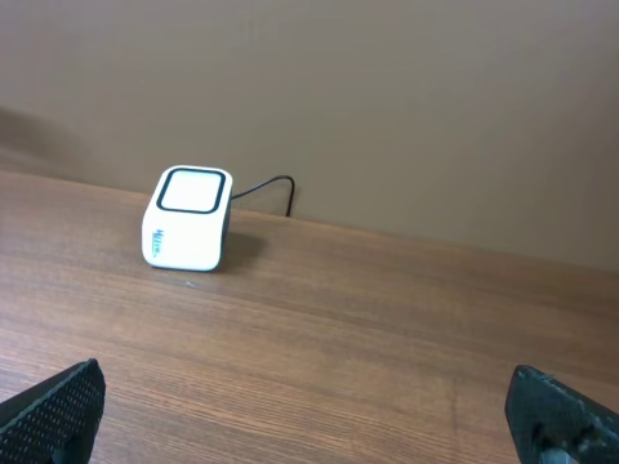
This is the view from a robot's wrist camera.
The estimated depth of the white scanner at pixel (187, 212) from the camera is 48 centimeters.
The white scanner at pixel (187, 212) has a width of 9 centimeters.
